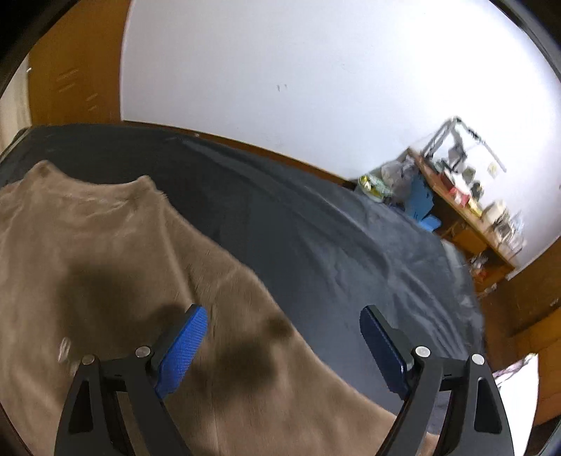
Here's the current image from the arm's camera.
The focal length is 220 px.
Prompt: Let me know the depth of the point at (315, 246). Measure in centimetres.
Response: about 19.1cm

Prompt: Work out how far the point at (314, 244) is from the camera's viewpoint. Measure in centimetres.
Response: about 19.2cm

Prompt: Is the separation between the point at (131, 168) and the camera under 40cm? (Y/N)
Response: Y

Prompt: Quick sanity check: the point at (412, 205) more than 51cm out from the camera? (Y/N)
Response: Y

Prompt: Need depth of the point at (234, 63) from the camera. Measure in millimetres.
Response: about 884mm

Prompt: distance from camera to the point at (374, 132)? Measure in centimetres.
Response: about 114.2cm

